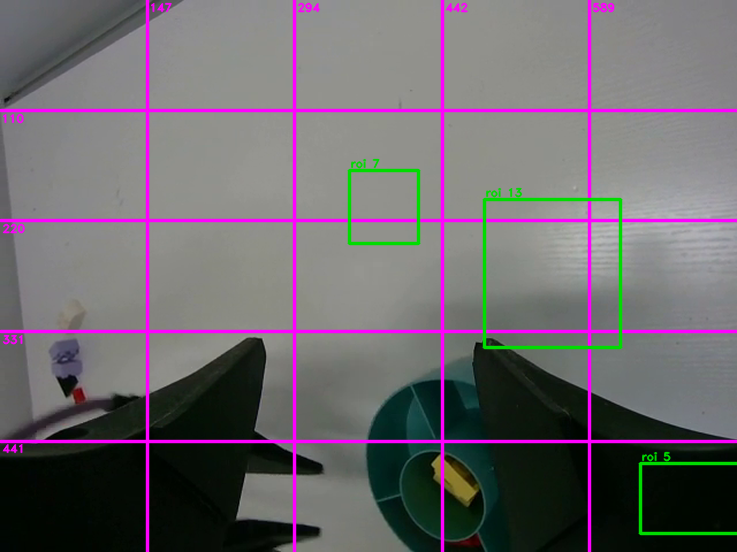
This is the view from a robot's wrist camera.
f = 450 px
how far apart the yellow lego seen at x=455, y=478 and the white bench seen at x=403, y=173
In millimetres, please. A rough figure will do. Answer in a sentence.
I get 272 mm.
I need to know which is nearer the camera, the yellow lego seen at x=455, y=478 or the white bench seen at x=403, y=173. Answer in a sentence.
Pretty sure it's the yellow lego.
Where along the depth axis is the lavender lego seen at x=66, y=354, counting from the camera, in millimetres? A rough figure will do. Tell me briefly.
Close to 735 mm.
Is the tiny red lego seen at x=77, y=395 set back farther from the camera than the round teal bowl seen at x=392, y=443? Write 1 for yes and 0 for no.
1
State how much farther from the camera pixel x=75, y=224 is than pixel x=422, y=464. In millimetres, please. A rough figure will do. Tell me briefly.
Approximately 406 mm.
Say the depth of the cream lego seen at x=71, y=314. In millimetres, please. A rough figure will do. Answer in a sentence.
I'd say 742 mm.
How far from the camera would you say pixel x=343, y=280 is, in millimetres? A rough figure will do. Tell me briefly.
473 mm.
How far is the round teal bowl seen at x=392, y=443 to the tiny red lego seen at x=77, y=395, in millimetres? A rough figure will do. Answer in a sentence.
That's roughly 636 mm.
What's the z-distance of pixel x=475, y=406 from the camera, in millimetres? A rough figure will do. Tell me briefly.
Close to 385 mm.
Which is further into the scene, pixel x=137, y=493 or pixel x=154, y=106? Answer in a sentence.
Pixel x=154, y=106, it's more distant.
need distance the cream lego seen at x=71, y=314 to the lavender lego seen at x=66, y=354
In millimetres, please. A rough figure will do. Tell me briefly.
Best guess: 66 mm.
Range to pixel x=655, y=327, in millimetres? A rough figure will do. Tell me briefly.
Roughly 335 mm.
